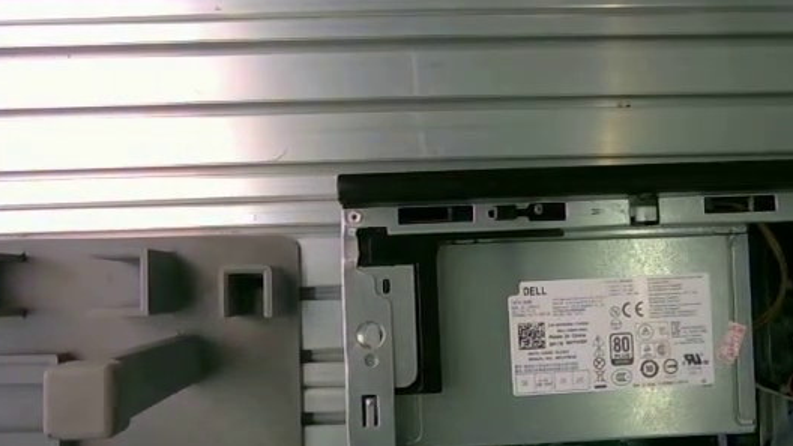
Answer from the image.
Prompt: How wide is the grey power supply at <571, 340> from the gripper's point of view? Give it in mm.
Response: About 77 millimeters.

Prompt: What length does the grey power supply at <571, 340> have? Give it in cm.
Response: About 10.9 centimeters.

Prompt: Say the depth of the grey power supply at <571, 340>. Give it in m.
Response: About 0.223 meters.

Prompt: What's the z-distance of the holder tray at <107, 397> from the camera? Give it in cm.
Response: About 23.2 centimeters.

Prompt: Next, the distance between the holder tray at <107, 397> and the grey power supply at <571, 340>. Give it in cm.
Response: About 18.1 centimeters.

